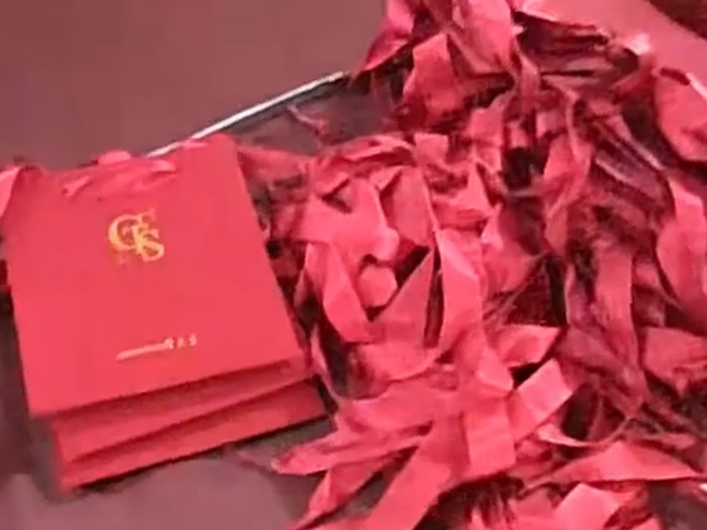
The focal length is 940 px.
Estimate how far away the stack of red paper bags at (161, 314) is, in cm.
51.1
